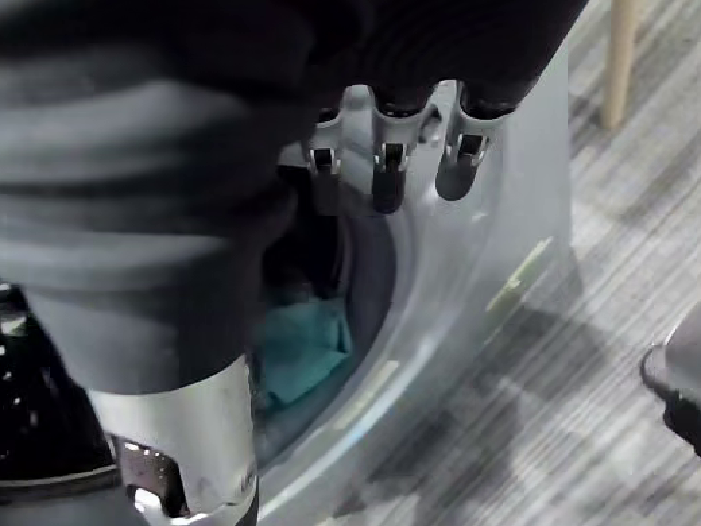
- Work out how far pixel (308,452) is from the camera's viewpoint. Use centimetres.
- 38.6 centimetres from the camera.
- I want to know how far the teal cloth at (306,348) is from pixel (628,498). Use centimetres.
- approx 42.3 centimetres
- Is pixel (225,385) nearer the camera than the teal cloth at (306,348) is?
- Yes
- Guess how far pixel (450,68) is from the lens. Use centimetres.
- Pixel (450,68) sits about 8.2 centimetres away.
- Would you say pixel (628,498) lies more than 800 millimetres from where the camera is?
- No
